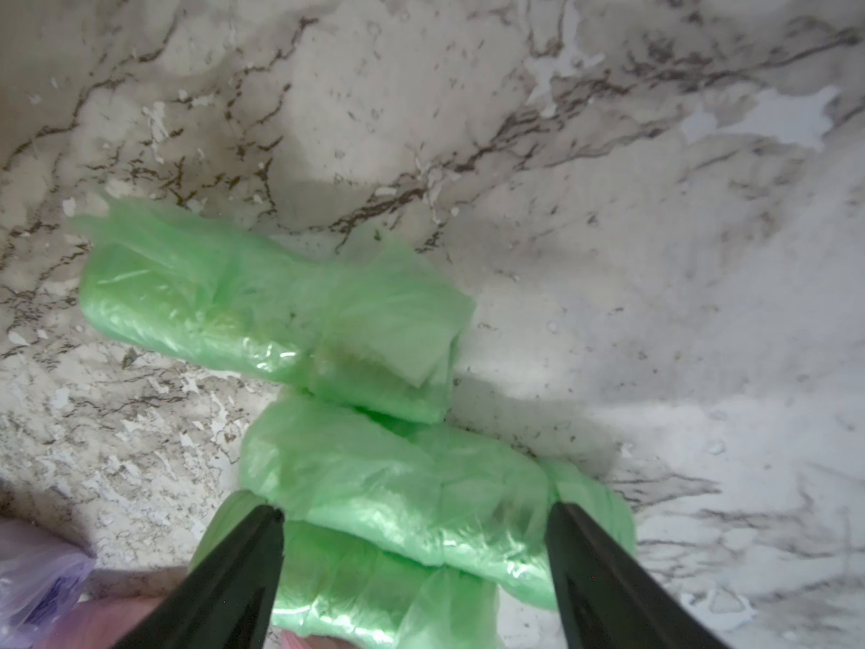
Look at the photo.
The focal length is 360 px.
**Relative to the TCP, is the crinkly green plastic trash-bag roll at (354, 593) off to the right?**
No

